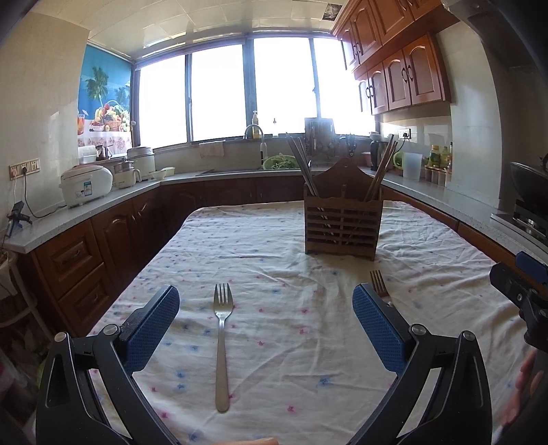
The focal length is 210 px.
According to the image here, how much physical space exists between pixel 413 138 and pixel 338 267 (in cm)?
161.7

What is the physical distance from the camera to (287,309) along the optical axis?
265 millimetres

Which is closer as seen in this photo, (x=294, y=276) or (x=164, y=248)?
(x=294, y=276)

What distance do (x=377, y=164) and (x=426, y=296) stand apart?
1.353 m

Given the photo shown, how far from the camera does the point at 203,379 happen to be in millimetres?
165

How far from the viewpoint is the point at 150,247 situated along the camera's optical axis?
1.271 metres

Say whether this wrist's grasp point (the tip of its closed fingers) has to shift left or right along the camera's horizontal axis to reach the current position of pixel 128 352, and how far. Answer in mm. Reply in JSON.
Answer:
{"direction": "left", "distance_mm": 50}

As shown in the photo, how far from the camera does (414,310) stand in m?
0.222

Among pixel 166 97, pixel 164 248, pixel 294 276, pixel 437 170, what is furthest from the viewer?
pixel 166 97

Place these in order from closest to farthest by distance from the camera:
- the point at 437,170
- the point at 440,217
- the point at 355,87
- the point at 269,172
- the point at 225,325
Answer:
the point at 225,325 < the point at 440,217 < the point at 437,170 < the point at 269,172 < the point at 355,87

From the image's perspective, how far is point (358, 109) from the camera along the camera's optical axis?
1.659m

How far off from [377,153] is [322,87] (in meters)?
1.007

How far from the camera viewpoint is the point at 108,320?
0.744 feet

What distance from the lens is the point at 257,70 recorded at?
1.736 metres

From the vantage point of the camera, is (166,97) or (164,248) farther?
(166,97)

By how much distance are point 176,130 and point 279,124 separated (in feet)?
3.566

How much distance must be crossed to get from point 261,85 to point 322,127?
799mm

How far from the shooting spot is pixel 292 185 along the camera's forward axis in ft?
4.511

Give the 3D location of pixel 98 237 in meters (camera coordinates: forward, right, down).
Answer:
(0.795, -0.797, 0.063)

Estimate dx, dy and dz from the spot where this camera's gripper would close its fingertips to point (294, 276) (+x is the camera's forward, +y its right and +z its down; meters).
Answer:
(0.207, 0.050, 0.050)

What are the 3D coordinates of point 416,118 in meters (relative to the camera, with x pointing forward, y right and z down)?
(1.176, 1.195, -0.833)

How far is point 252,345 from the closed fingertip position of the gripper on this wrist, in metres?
0.130

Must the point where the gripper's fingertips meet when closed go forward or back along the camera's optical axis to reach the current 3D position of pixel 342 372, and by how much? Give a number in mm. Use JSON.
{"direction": "forward", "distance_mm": 34}

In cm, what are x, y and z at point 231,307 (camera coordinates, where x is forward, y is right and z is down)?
(27.6, -4.5, 11.5)

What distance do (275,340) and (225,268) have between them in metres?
0.184

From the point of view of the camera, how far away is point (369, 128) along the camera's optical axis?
1.832 metres

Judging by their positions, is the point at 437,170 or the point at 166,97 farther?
the point at 166,97
